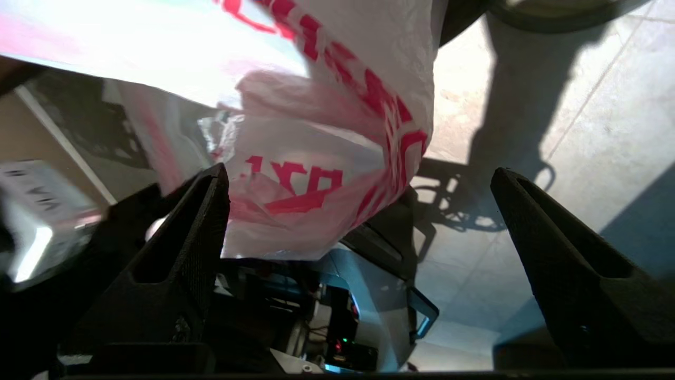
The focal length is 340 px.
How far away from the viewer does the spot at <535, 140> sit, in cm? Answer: 55.5 centimetres.
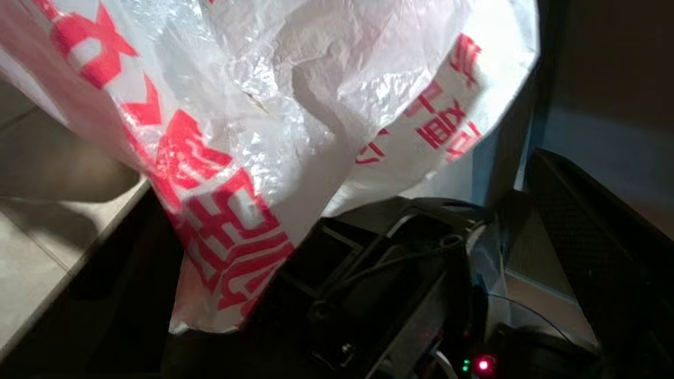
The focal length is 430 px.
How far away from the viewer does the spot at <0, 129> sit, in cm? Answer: 32.9 centimetres.
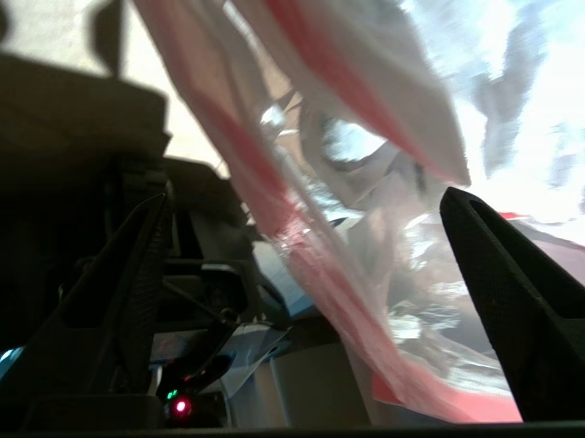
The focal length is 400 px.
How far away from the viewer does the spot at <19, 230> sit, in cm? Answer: 43.2 centimetres.
